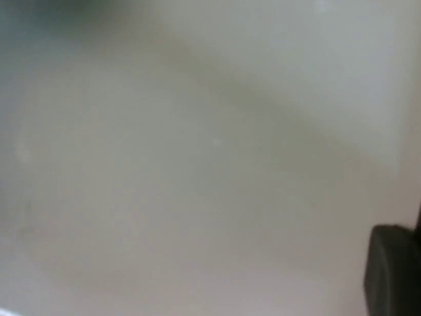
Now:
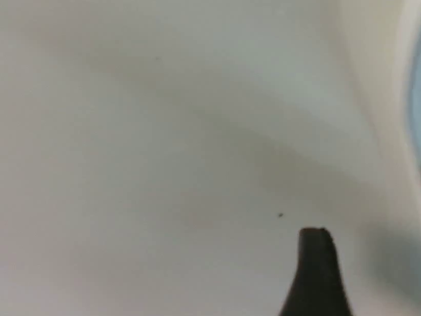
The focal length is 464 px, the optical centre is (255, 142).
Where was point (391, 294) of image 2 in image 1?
out of view
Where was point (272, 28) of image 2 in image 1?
out of view
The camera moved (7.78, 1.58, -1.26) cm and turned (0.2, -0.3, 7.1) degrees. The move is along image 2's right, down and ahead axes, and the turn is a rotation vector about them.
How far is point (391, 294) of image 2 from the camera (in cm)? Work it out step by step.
Match in image 1: out of view, so can't triangulate
Depth: about 15.3 cm
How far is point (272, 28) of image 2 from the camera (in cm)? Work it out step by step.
Match in image 1: out of view, so can't triangulate
Depth: about 12.6 cm
